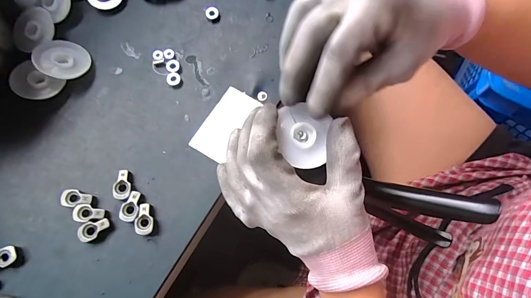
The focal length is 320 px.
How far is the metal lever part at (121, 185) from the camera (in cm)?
30.4
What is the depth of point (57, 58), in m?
0.326
